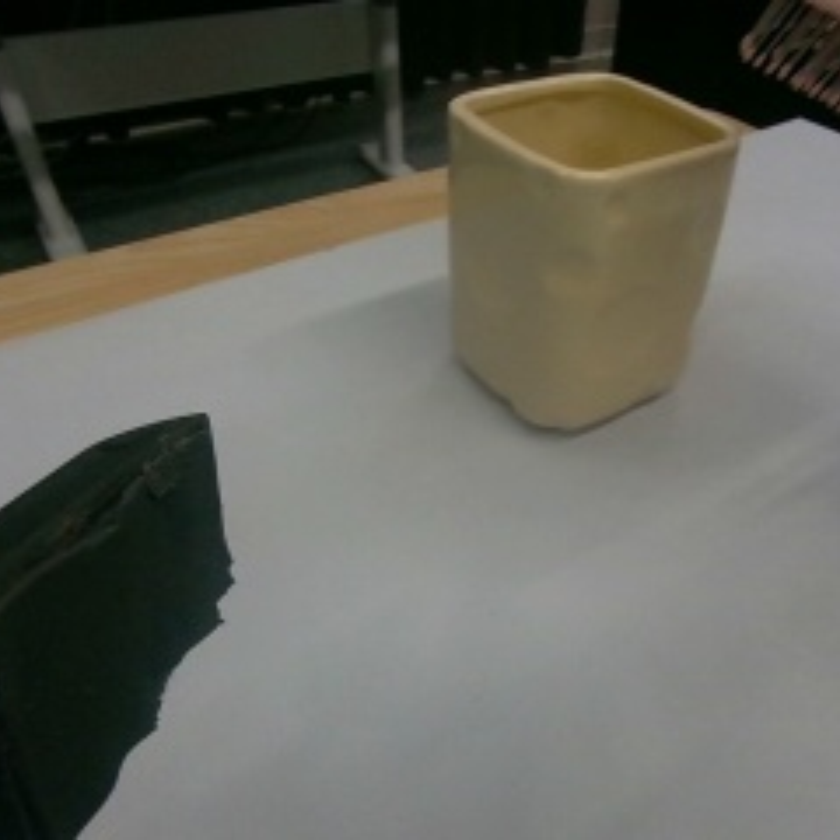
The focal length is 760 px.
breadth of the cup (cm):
9.8
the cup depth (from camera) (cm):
25.9
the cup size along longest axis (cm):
13.7
